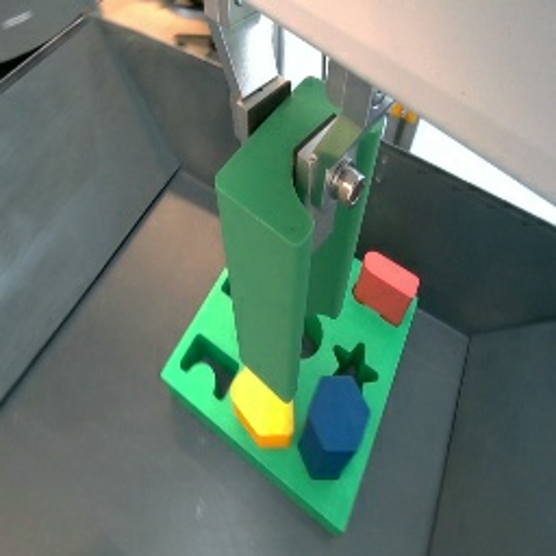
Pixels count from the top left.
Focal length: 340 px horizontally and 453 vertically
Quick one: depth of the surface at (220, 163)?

539 mm

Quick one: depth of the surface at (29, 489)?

379 mm

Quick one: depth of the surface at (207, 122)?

514 mm

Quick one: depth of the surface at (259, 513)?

373 mm

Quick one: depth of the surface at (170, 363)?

390 mm

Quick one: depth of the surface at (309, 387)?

380 mm

